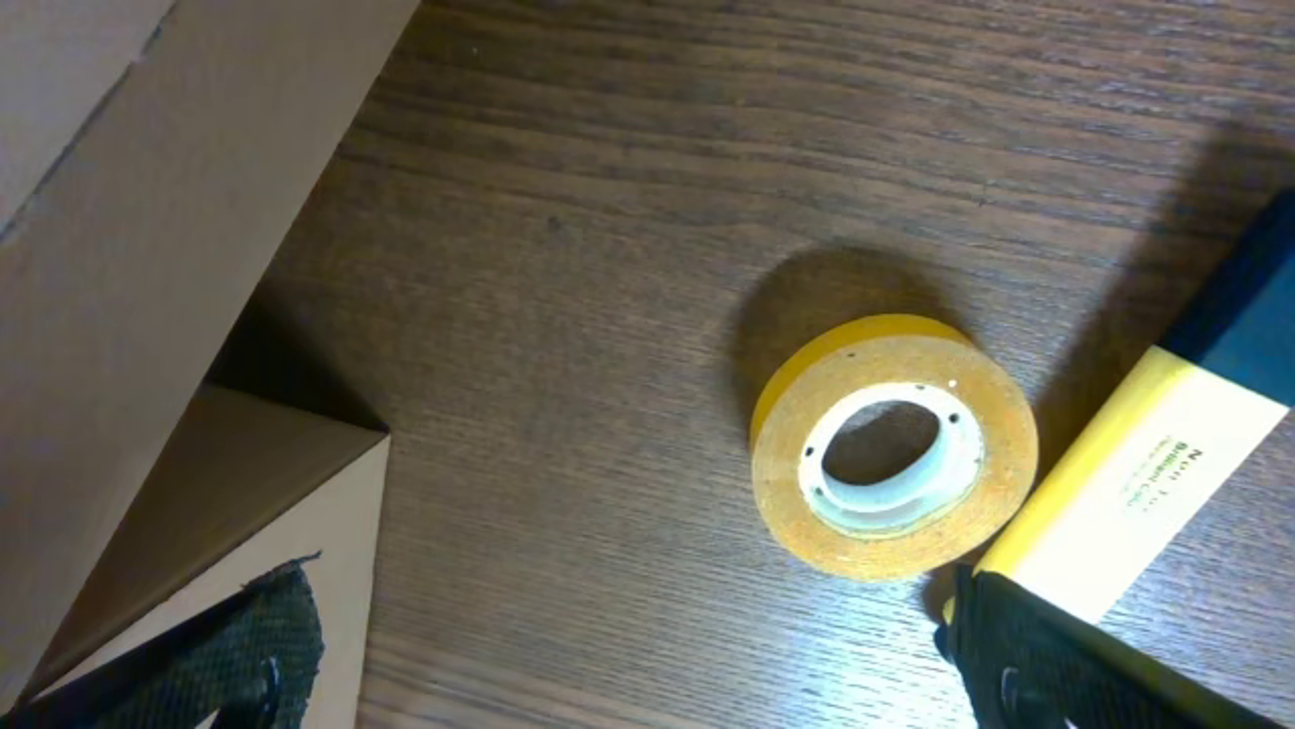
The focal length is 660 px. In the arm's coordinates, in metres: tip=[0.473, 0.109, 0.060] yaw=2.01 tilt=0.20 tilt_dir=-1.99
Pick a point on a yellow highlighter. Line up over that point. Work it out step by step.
Yellow highlighter: pixel (1202, 397)
Where the gripper would land: (679, 430)
Error right in the picture ≈ 0.101 m
Error up in the picture ≈ 0.019 m
Picture right, in the arm's axes = (cos(yaw), sin(yaw)) = (cos(2.01), sin(2.01)) = (-0.425, 0.905)
Picture up, in the arm's axes = (-sin(yaw), cos(yaw)) = (-0.905, -0.425)
Move = error right × picture right + error up × picture up = 0.101 × (-0.425, 0.905) + 0.019 × (-0.905, -0.425) = (-0.060, 0.083) m
New position = tip + move = (0.473, 0.109) + (-0.060, 0.083) = (0.413, 0.192) m
Distance to move = √((-0.060)² + 0.083²) = 0.102 m
Lined up before moving (within 0.02 m)? 0.102 ≥ 0.02, so no
